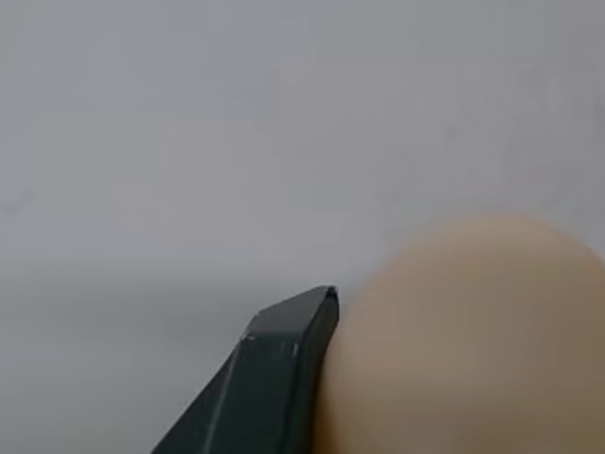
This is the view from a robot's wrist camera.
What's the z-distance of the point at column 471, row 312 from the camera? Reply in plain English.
The point at column 471, row 312 appears at a camera distance of 0.072 metres.
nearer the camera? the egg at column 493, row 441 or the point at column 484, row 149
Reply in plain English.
In the depth comparison of the egg at column 493, row 441 and the point at column 484, row 149, the closer one is the egg at column 493, row 441.
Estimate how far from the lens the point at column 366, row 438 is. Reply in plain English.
The distance between the lens and the point at column 366, row 438 is 0.070 metres.
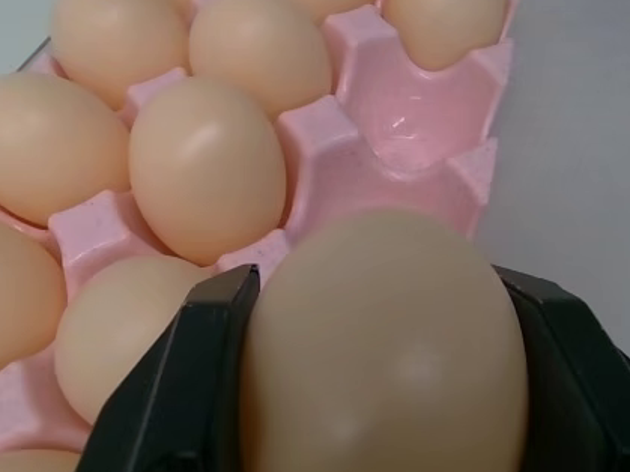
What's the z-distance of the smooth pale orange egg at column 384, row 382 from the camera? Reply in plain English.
The smooth pale orange egg at column 384, row 382 appears at a camera distance of 0.068 metres.
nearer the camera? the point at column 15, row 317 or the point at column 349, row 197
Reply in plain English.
In the depth comparison of the point at column 15, row 317 and the point at column 349, row 197, the closer one is the point at column 15, row 317.
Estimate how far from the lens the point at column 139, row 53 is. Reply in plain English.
The distance between the lens and the point at column 139, row 53 is 0.153 metres.
